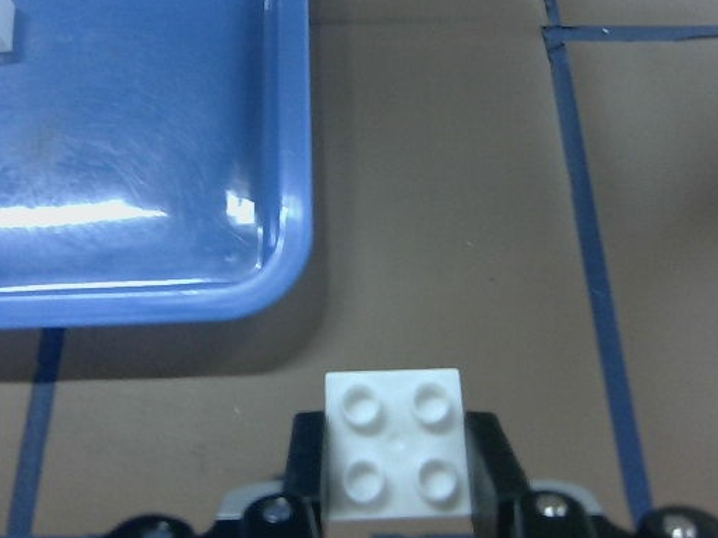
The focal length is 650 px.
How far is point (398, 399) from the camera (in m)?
0.16
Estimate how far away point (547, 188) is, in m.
0.31
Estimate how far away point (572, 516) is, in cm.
11.0
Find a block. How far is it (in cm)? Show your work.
Location: (395, 438)
Edges: (393, 371), (398, 517)
Apparent size = √((398 - 393)² + (517 - 371)²) = 146 px
Real size ≈ 3.2 cm
Distance from the camera = focal length × real size / apparent size = 650 × 3.2 / 146 = 14.2 cm
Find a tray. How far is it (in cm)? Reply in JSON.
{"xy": [108, 172], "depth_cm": 31.7}
